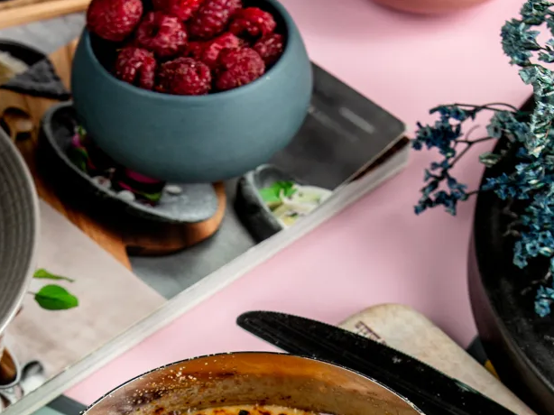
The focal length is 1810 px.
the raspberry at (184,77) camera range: 24 inches.
